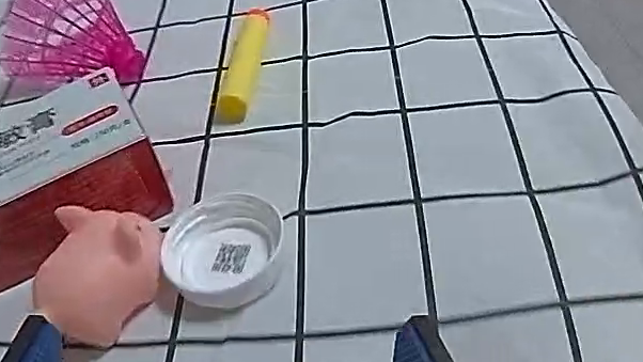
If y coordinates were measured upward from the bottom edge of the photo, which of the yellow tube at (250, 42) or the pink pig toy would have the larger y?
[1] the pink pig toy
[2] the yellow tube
2
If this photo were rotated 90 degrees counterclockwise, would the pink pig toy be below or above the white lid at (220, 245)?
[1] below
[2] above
1
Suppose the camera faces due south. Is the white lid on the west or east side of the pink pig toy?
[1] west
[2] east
1
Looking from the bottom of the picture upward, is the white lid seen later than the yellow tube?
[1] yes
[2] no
2
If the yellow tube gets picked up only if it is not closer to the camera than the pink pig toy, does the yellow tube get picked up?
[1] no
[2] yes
2
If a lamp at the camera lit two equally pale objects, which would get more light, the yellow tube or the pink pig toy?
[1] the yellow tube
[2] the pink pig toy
2
